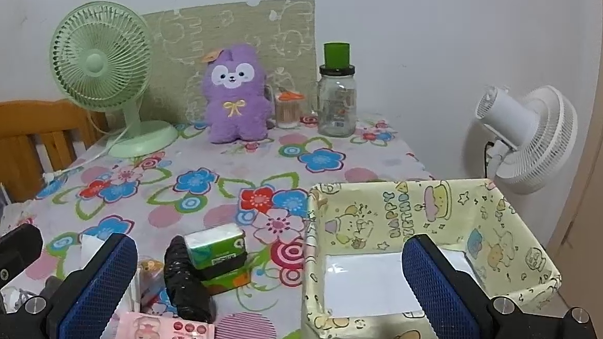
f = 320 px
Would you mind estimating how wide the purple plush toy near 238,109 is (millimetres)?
125
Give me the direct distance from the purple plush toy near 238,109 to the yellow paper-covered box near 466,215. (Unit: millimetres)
466
